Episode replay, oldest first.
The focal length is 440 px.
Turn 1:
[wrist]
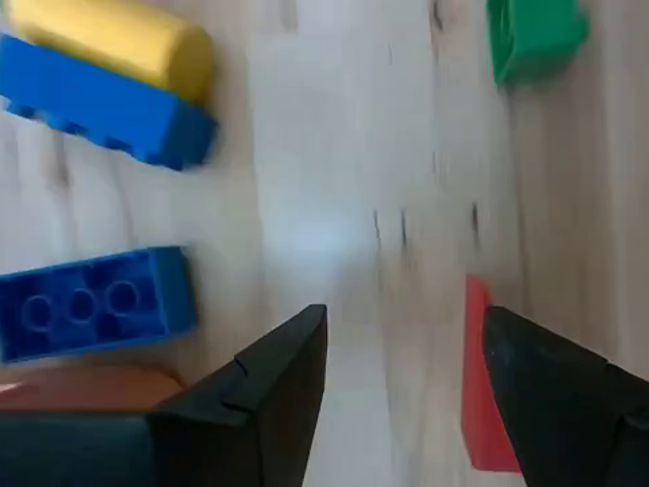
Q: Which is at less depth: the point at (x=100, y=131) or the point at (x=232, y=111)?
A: The point at (x=100, y=131).
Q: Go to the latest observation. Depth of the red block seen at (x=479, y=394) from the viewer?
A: Depth: 14.0 cm.
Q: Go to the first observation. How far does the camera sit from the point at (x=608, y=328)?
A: Approximately 14.8 cm.
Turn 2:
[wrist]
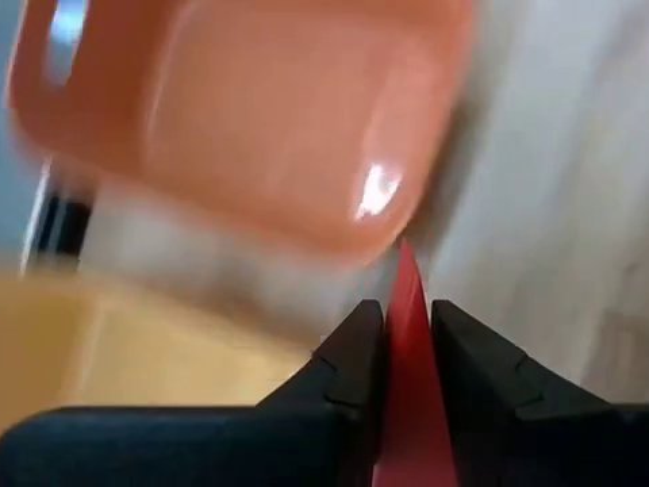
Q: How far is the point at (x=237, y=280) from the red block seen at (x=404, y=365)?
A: I get 20.6 cm.
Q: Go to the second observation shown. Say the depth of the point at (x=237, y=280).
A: Approximately 27.6 cm.
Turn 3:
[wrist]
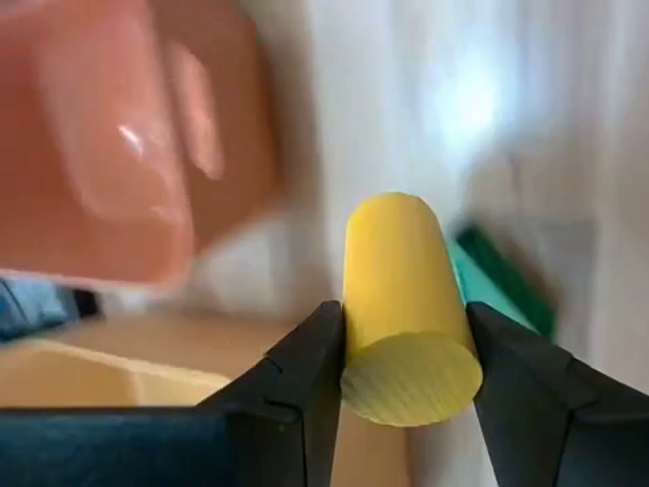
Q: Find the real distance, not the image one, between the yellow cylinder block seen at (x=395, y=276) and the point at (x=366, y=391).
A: 2.4 cm or so.
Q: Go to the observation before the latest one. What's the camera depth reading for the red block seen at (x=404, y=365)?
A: Its depth is about 8.2 cm.
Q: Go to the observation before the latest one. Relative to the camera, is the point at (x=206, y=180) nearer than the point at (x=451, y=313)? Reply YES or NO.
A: NO.
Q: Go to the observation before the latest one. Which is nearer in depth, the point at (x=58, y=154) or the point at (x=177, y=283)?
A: The point at (x=58, y=154) is closer.
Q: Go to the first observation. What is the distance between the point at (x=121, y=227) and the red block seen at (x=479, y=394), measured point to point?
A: 14.4 cm or so.
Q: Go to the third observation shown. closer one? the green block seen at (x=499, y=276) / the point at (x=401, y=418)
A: The point at (x=401, y=418) is closer to the camera.
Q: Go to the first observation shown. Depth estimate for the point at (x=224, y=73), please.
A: Approximately 16.6 cm.
